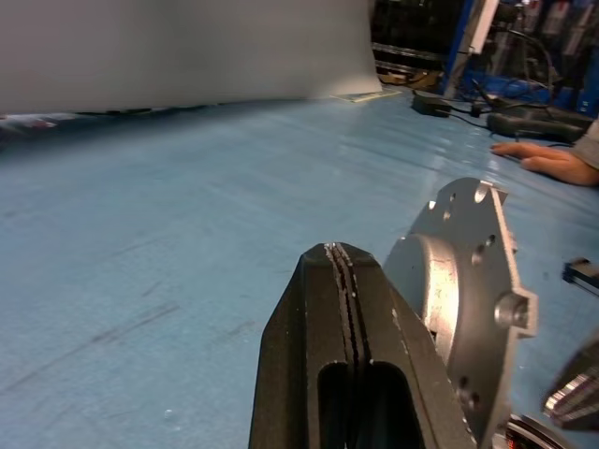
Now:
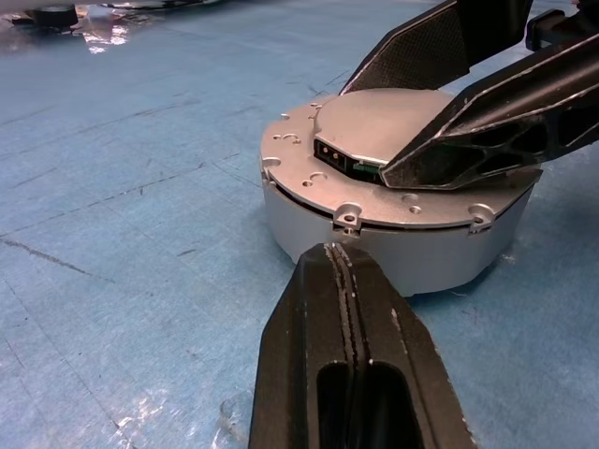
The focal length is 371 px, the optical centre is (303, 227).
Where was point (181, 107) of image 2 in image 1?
[147, 311]
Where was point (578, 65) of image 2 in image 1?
out of view
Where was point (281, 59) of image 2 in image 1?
[252, 214]
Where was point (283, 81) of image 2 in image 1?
[263, 258]
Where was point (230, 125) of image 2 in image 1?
[219, 355]
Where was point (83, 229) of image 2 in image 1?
out of view
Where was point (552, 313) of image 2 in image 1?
out of view
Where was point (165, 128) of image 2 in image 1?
[132, 363]
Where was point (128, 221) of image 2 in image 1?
out of view
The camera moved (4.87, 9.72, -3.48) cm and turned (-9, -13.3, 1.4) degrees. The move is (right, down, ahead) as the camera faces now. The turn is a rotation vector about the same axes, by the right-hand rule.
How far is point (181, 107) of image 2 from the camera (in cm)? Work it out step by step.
Same point in image 1: (147, 311)
Lens distortion: small
Corrected for the turn = (147, 311) rotated by (9, 13.3, -1.4) degrees = (244, 250)
Shift in y = 250 - 107 = 143 px
Pixels from centre = 250 - 227 = 23 px
Depth = (focal length * move down - pixels from centre * move ahead) / shift = (371 * 9.72 - 23 * (-3.48)) / 143 = (3606.12 - (-80.04)) / 143 = 3686.16 / 143 = 25.8 cm
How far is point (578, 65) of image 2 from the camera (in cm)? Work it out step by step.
Same point in image 1: out of view, so can't triangulate
Estimated depth ~ 8.0 cm
